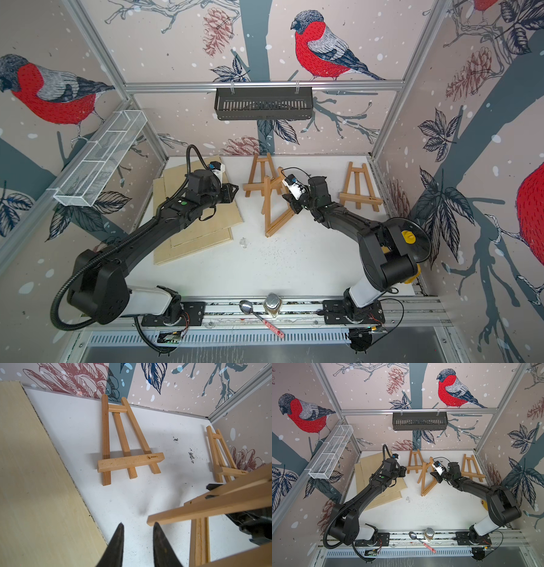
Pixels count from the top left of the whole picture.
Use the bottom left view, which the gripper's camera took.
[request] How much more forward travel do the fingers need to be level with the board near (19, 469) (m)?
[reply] Approx. 0.126 meters
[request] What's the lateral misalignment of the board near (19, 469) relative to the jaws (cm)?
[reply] Left by 22.3 centimeters
